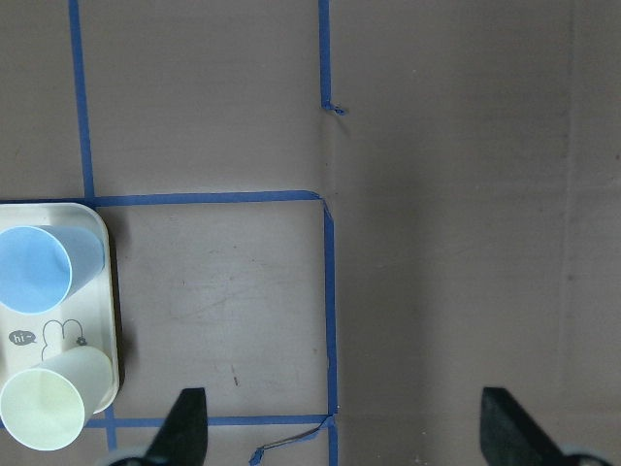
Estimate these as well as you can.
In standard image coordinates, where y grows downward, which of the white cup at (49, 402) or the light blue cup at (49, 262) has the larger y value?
the white cup

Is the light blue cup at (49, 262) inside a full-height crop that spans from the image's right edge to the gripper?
no

